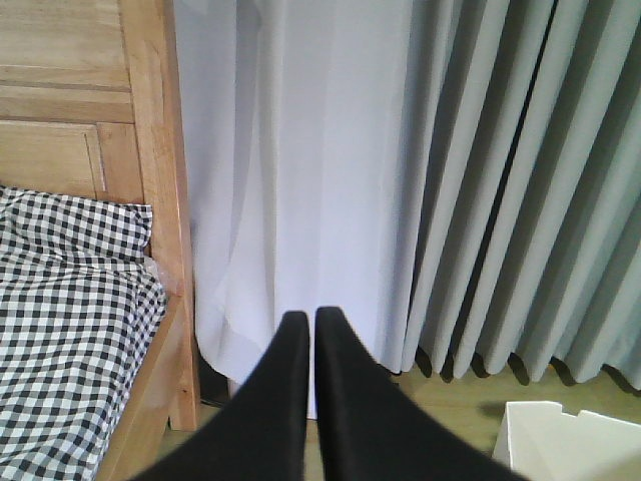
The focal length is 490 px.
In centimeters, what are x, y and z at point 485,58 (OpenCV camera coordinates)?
(33.7, -30.9, 95.0)

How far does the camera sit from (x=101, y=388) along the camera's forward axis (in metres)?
0.63

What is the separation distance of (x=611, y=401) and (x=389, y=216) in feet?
2.89

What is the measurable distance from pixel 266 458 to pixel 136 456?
79.8 cm

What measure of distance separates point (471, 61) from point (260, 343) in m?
0.71

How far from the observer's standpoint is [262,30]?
2.799ft

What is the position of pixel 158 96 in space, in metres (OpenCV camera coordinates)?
(-0.239, -0.199, 0.796)

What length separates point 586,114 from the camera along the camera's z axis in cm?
100.8

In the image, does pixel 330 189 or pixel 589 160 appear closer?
pixel 330 189

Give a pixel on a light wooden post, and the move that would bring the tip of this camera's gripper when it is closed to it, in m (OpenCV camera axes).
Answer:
(151, 191), offset (-0.276, -0.081, 0.755)

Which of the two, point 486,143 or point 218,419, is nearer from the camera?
point 218,419

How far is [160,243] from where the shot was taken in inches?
36.29

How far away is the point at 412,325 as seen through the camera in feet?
4.16

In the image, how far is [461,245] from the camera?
3.855 ft

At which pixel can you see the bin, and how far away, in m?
(566, 441), 0.974 m

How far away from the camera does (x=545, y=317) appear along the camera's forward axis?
1.28 meters

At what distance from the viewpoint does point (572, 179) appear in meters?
1.08

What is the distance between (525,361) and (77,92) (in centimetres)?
126.8

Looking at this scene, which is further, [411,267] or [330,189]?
[411,267]
